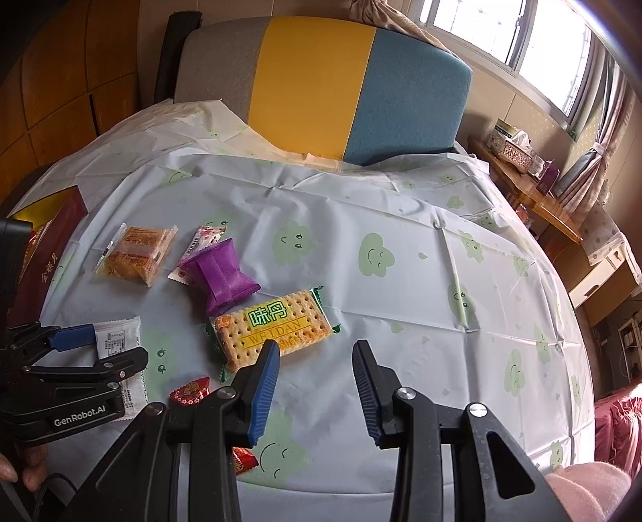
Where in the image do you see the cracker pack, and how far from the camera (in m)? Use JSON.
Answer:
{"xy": [273, 329], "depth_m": 0.193}

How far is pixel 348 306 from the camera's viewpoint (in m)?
0.240

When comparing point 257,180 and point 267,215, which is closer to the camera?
point 267,215

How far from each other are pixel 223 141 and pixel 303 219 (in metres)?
0.496

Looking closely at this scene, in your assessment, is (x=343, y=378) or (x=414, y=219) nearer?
(x=343, y=378)

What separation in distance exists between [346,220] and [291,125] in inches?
25.67

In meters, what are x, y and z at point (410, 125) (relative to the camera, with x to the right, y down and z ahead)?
(0.327, -0.532, 0.680)

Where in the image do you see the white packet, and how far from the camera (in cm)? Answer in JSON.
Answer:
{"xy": [116, 335], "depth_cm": 17.1}

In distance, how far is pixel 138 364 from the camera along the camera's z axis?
137mm

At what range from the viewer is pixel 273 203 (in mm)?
307

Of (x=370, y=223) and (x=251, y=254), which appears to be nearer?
(x=251, y=254)

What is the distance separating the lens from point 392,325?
23.4 cm

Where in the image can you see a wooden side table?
(534, 193)

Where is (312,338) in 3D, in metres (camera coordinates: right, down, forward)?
(-0.002, 0.046, 0.195)

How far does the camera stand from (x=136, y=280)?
0.673 ft

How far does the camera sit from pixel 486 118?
2.570 ft

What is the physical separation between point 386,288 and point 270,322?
0.133 m

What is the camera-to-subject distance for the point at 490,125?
0.801 meters

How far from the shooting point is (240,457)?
5.44 inches

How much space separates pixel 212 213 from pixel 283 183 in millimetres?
113
